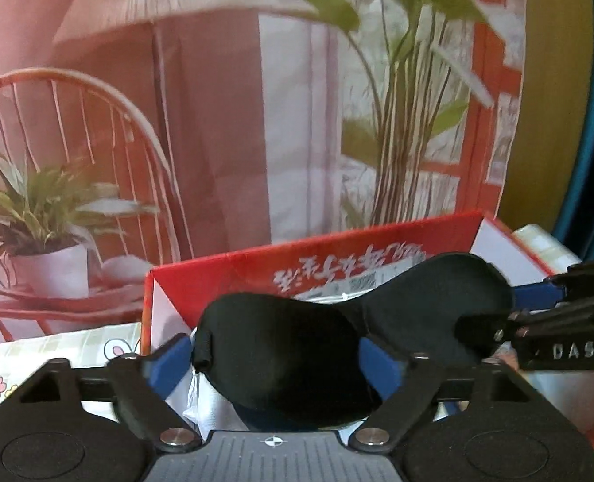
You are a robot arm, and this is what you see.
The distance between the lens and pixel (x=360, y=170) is 40.7 centimeters.
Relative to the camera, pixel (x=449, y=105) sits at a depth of 37.3 centimeters.
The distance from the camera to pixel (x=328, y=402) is 13.5 centimeters.
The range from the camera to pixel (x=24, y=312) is 40.5 centimeters.
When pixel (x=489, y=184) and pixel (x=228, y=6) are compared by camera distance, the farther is pixel (x=489, y=184).
